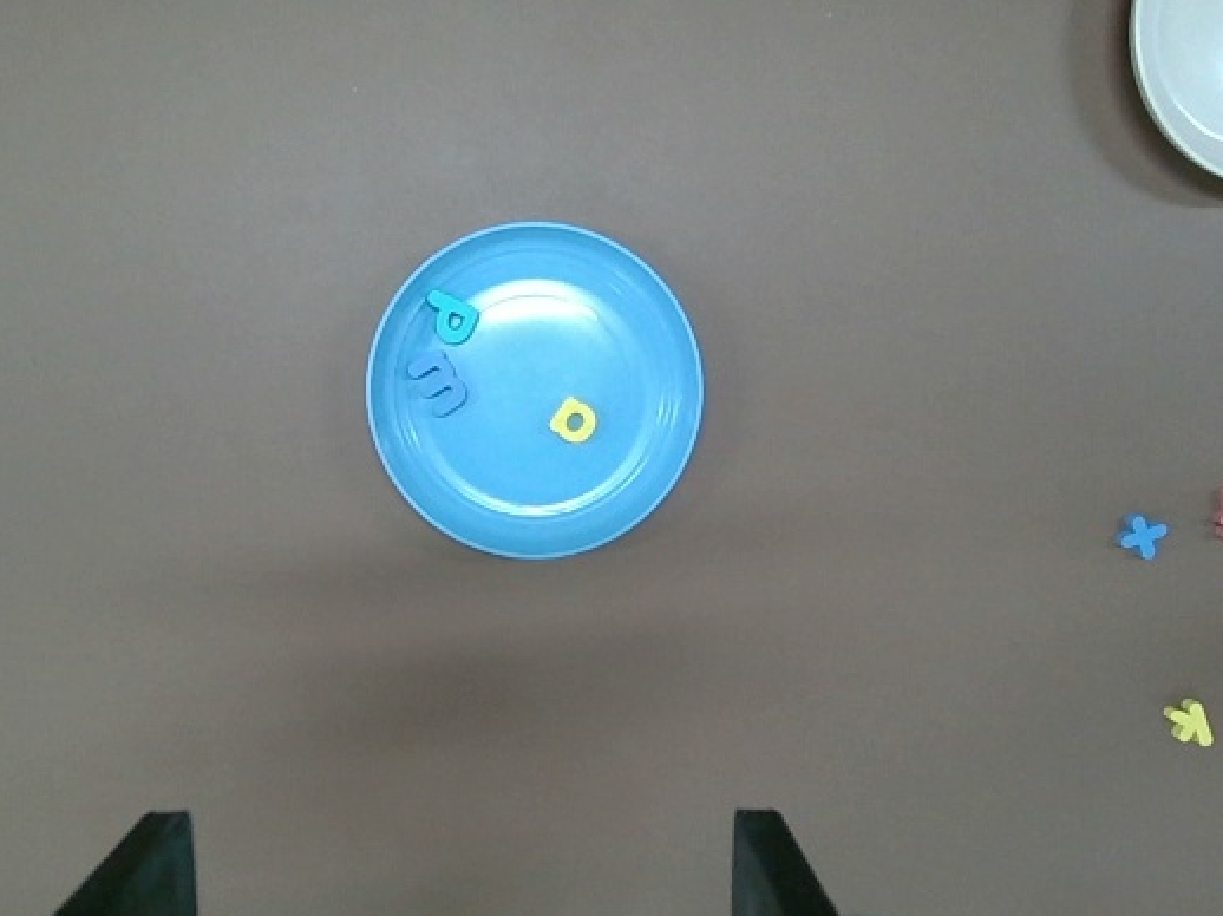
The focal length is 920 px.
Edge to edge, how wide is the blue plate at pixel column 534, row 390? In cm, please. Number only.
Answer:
19.6
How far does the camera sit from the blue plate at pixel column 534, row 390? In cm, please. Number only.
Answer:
55.4
